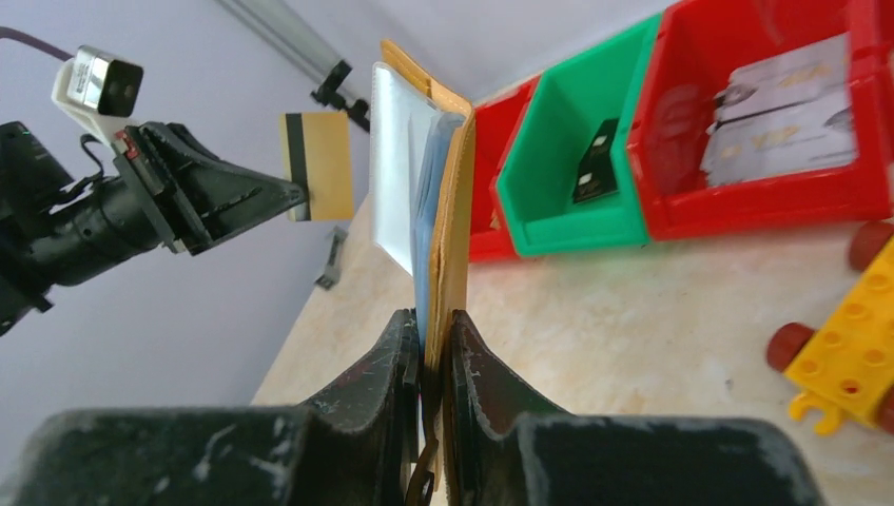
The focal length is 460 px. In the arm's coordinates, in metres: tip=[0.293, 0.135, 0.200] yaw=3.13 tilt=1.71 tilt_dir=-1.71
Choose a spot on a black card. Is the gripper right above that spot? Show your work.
Black card: pixel (594, 183)
Where the gripper would land: (692, 499)
Offset right in the image ≈ 0.031 m, after correcting for the viewing angle (in raw pixels, the point is left of the landing spot)
Offset up in the image ≈ 0.256 m
Image right, in the arm's axes = (cos(yaw), sin(yaw)) = (cos(3.13), sin(3.13)) = (-1.000, 0.012)
Image up, in the arm's axes = (-sin(yaw), cos(yaw)) = (-0.012, -1.000)
Move = offset right · image right + offset up · image up = 0.031 · (-1.000, 0.012) + 0.256 · (-0.012, -1.000) = (-0.034, -0.256) m
Goal = tip + move = (0.293, 0.135) + (-0.034, -0.256) = (0.259, -0.121) m
Length of the move = √((-0.034)² + (-0.256)²) = 0.258 m
Lined up (within 0.02 m)? 0.258 ≥ 0.02, so no
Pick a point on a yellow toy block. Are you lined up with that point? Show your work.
Yellow toy block: pixel (839, 369)
Where the gripper would land: (692, 499)
Offset right in the image ≈ 0.090 m
Offset up in the image ≈ 0.016 m
Image right, in the arm's axes = (cos(yaw), sin(yaw)) = (cos(3.13), sin(3.13)) = (-1.000, 0.012)
Image up, in the arm's axes = (-sin(yaw), cos(yaw)) = (-0.012, -1.000)
Move = offset right · image right + offset up · image up = 0.090 · (-1.000, 0.012) + 0.016 · (-0.012, -1.000) = (-0.090, -0.015) m
Goal = tip + move = (0.293, 0.135) + (-0.090, -0.015) = (0.203, 0.120) m
Length of the move = √((-0.090)² + (-0.015)²) = 0.091 m
Lined up (within 0.02 m)? 0.091 ≥ 0.02, so no
